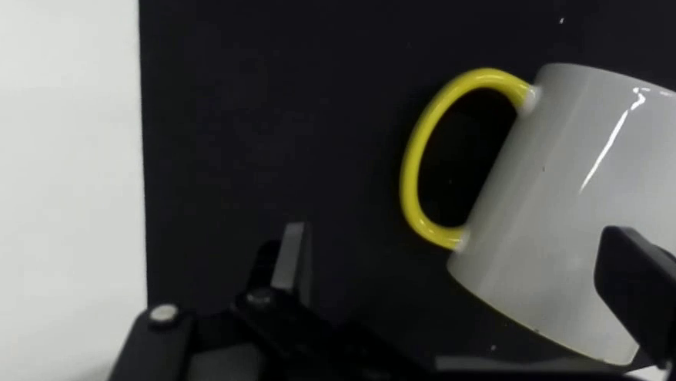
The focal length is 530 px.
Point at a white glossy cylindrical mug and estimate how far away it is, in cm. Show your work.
Location: (618, 156)
Edge pixels: (490, 305), (614, 72)
Size in the image = sqrt((614 - 490)**2 + (305 - 72)**2) = 264 px
Physical size ~ 9.6 cm
Distance from the camera = focal length * physical size / size in the image = 530 * 9.6 / 264 = 19.3 cm
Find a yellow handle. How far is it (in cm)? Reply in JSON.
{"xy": [491, 79], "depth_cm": 21.1}
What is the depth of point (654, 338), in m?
0.129
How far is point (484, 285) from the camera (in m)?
0.206
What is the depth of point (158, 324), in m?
0.105
